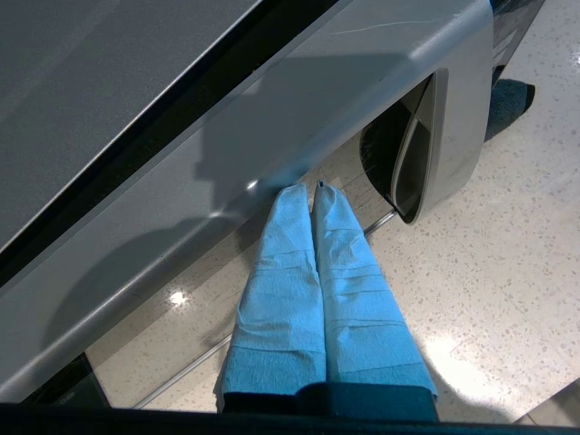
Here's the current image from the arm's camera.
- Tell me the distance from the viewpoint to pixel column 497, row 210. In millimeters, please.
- ~358 mm
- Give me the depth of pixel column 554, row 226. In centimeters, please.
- ~34.6 cm
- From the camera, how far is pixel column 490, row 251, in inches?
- ~13.9 in
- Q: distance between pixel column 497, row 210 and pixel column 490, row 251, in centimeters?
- ~3.7 cm
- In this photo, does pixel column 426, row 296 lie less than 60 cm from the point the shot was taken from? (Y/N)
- Y
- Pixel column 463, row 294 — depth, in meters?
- ~0.353 m
